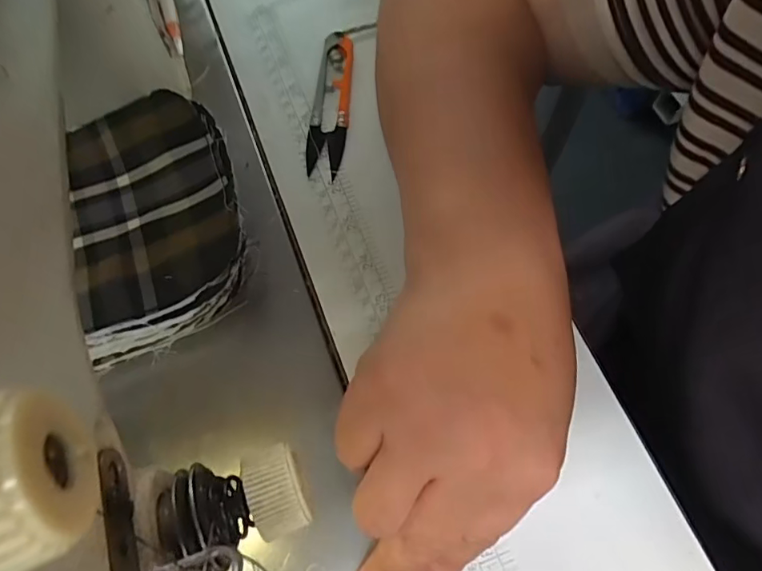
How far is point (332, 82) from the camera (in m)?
0.306
